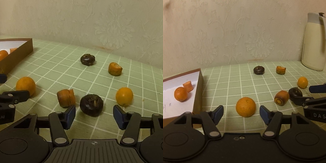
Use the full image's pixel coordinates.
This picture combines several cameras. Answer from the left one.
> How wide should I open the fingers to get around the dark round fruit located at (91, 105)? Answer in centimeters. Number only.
3.9
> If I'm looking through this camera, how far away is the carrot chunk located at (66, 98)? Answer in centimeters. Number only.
17.8
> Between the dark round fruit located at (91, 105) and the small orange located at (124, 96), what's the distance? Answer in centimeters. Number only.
6.2
